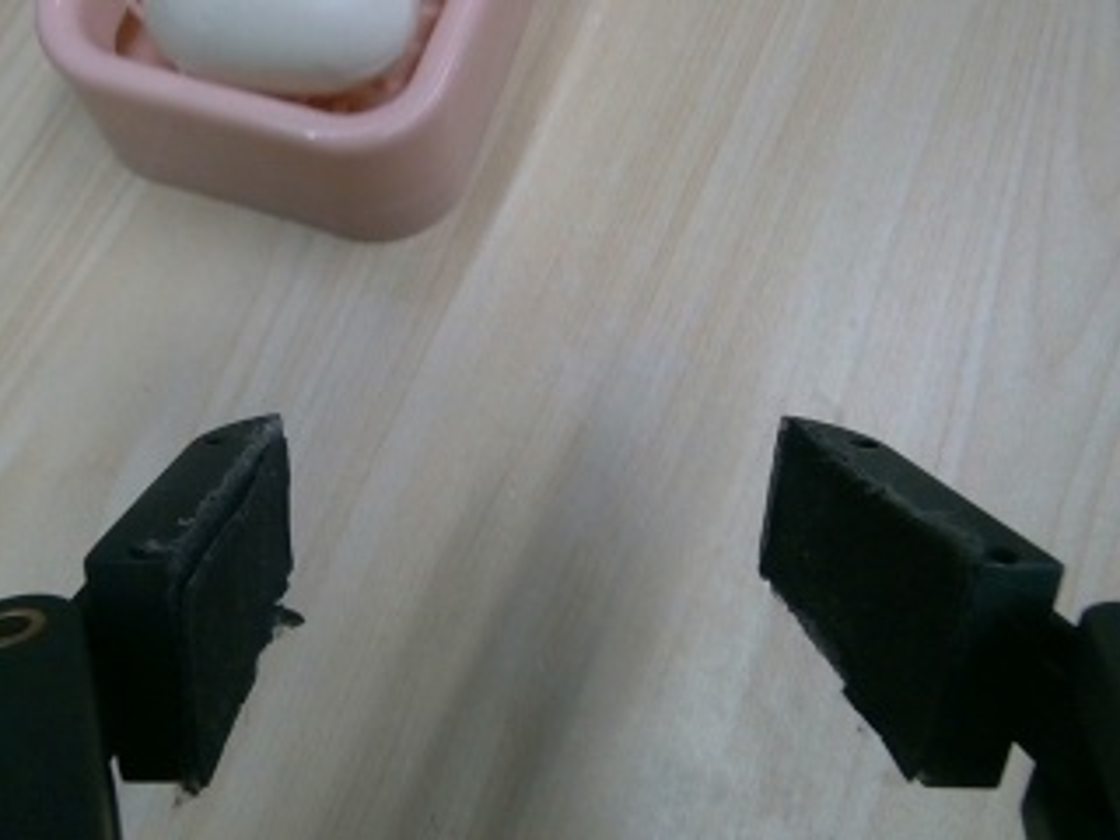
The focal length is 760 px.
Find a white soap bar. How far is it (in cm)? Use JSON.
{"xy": [299, 47], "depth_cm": 13.3}
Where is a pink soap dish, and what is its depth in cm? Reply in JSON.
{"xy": [362, 173], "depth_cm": 14.2}
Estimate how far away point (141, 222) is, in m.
0.168
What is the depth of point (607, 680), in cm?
14.4
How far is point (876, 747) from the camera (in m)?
0.140
